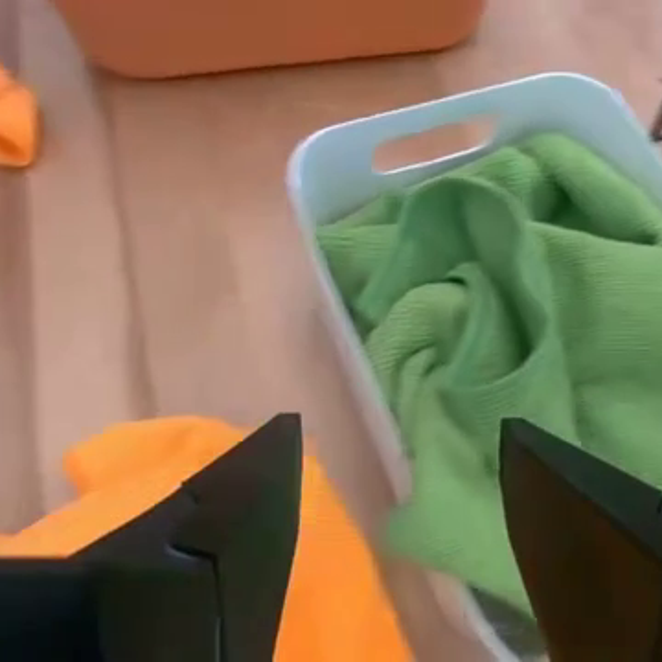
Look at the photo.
Input: I want a half-size crop that includes the part of the green towel near [539, 313]. Which half do I discard, right or left?
Output: left
Input: If the image were mistakenly rotated 180 degrees, which side of centre would the white bin near [552, 102] land on, left or right?
Output: left
